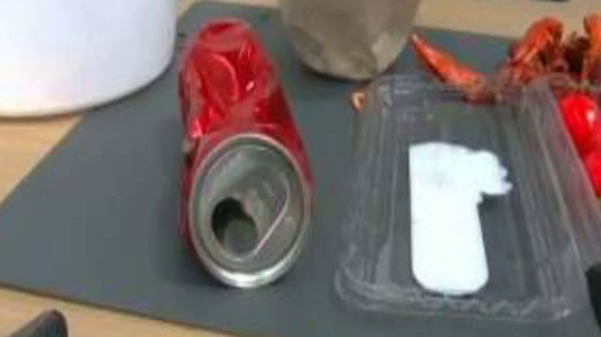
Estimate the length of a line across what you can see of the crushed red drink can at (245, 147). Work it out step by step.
Physical size ≈ 13.2 cm
Edges: (243, 22), (248, 286)
Size in the image = √((248 - 243)² + (286 - 22)²) = 264 px
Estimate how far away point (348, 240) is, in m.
0.296
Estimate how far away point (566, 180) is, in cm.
30.7
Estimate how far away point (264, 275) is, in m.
0.284
